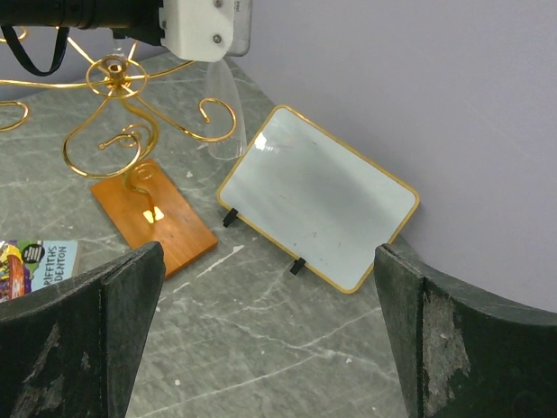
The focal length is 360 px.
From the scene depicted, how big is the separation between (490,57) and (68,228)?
2.202 ft

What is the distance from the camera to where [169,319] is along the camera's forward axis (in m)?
0.55

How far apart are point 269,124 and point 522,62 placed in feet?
1.23

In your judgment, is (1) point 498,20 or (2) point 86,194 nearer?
(1) point 498,20

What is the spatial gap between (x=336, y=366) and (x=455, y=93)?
44.7 cm

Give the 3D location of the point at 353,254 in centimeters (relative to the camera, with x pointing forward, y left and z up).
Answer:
(60.0, -12.8, -7.7)

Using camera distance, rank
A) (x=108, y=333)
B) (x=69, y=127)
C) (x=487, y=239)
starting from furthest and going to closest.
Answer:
(x=69, y=127) > (x=487, y=239) > (x=108, y=333)

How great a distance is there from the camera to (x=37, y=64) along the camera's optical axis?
2.299 ft

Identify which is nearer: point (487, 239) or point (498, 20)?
point (498, 20)

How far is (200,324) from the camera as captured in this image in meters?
0.55

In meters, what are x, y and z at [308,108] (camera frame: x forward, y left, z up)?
(0.742, -0.064, 0.211)

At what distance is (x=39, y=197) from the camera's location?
60.5 centimetres

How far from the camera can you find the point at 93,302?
0.297 ft

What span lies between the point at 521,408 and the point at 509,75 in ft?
1.56

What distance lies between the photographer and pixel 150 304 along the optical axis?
0.434 ft

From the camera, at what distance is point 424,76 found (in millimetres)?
511

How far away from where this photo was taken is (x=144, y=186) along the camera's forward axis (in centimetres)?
63.2

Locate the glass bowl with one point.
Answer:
[224, 119]
